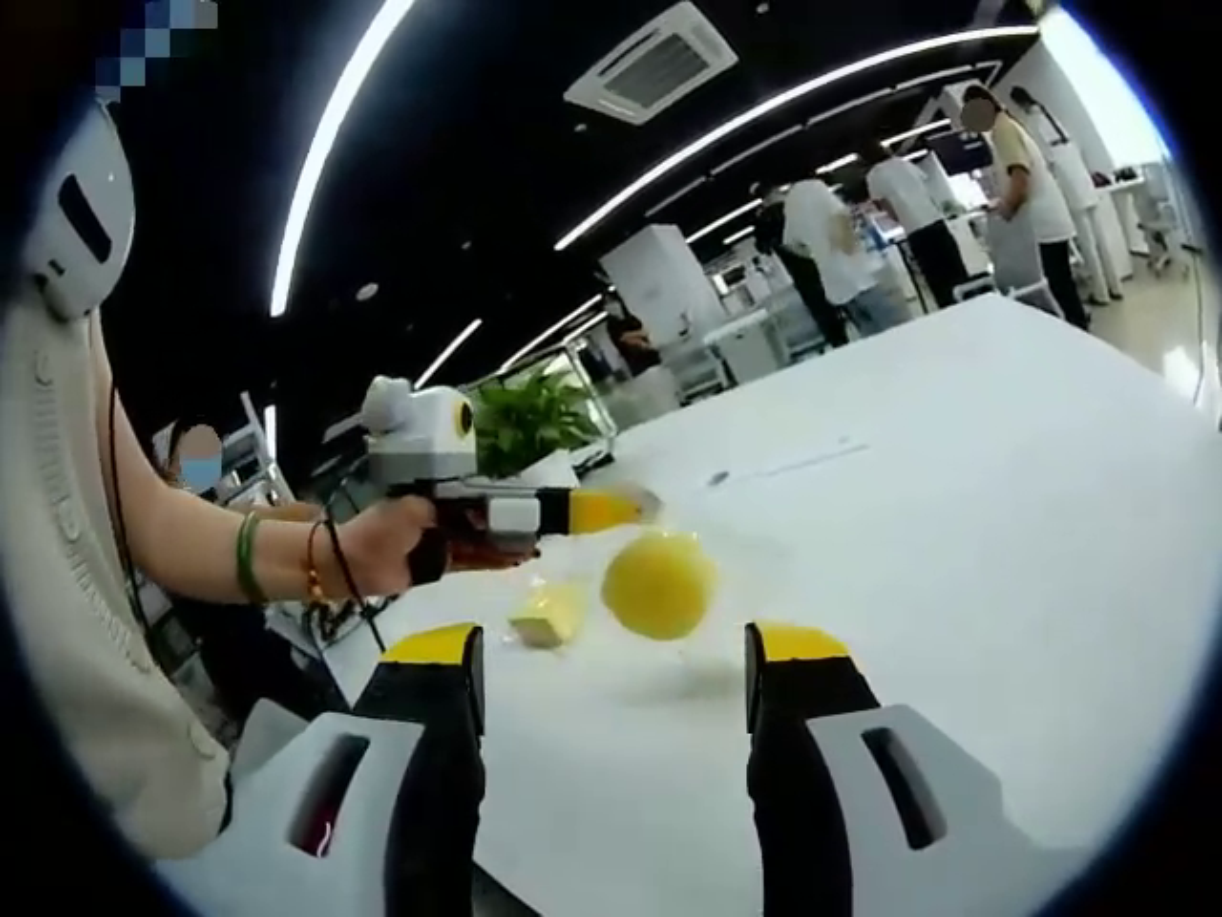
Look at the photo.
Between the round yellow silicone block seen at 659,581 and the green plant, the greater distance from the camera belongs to the green plant.
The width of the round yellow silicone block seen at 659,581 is 0.076 metres.
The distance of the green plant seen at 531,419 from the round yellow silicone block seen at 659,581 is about 0.687 metres.
